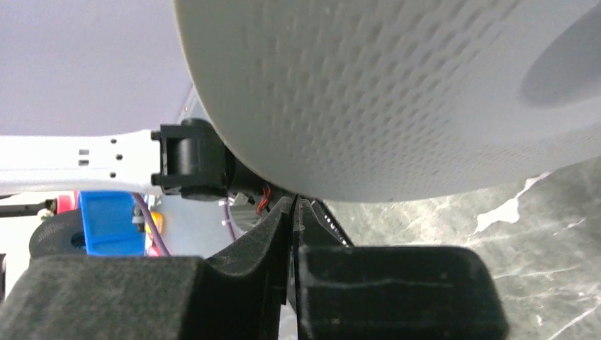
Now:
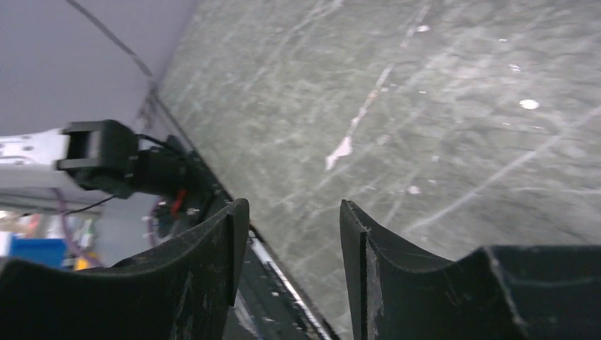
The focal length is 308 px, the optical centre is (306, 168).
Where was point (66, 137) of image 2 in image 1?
[158, 144]
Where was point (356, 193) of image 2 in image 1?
[521, 274]
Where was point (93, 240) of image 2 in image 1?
[158, 200]
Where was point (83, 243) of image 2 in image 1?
[150, 202]
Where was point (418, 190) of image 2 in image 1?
out of view
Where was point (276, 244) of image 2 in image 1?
hidden
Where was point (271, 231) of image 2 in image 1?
hidden
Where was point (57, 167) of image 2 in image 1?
[152, 182]
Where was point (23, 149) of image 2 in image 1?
[113, 157]
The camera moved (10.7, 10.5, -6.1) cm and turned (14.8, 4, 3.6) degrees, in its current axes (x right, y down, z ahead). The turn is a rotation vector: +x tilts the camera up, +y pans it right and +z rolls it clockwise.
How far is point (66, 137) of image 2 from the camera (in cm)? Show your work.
Match in image 1: (158, 144)
Lens distortion: small
With the camera's turn undone = (158, 144) rotated by (-14.8, -4, -3.6) degrees = (129, 236)
Parallax in y = 236 − 137 = 99 px
Pixels from centre = 236 − 168 = 68 px
Depth = (focal length × move down − pixels from centre × move ahead) / parallax = (308 × 10.5 − 68 × (-6.1)) / 99 = (3234 − (-414.8)) / 99 = 3648.8 / 99 = 36.9 cm
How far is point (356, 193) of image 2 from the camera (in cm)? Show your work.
Match in image 1: (521, 274)
Lens distortion: small
With the camera's turn undone = (521, 274) rotated by (-14.8, -4, -3.6) degrees = (524, 351)
Parallax in x = 524 − 356 = 168 px
Pixels from centre = 524 − 306 = 218 px
Depth = (focal length × move right − pixels from centre × move ahead) / parallax = (308 × 10.7 − 218 × (-6.1)) / 168 = (3295.6 − (-1329.8)) / 168 = 4625.4 / 168 = 27.5 cm
